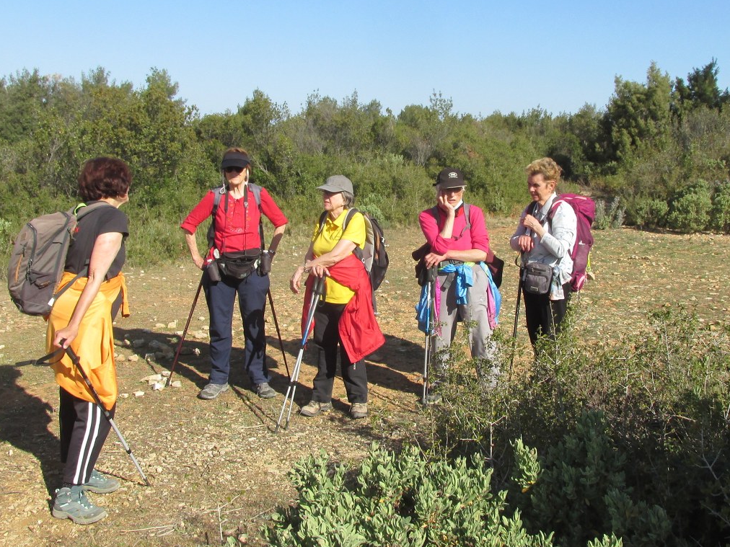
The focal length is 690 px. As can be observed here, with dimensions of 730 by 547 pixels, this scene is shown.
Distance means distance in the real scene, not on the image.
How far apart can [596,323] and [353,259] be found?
3.61 metres

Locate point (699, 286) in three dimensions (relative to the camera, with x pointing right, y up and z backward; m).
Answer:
(4.53, -0.18, -9.23)

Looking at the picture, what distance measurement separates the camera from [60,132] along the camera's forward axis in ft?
45.3

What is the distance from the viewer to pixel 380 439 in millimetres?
4504

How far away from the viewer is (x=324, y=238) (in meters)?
5.04

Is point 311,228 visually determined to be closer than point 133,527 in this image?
No

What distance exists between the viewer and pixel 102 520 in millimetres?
3773

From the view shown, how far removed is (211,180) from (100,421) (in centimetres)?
1385

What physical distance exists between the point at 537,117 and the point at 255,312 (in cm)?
3332

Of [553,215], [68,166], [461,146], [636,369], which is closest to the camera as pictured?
[636,369]

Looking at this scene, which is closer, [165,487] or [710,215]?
[165,487]

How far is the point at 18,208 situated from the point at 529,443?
37.8ft

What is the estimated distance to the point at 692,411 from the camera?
120 inches

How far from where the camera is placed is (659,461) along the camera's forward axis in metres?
2.82

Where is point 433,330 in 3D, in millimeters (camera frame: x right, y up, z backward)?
(494, -407, -4932)

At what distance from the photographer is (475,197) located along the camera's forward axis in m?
19.3

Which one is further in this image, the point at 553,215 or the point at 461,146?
the point at 461,146

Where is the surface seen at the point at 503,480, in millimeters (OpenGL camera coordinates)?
(639, -956, -3172)

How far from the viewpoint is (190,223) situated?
5.55m

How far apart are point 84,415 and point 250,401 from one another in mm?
1920

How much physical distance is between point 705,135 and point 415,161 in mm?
10482

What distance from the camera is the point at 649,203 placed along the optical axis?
16.4m

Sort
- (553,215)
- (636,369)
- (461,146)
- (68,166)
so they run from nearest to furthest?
(636,369), (553,215), (68,166), (461,146)
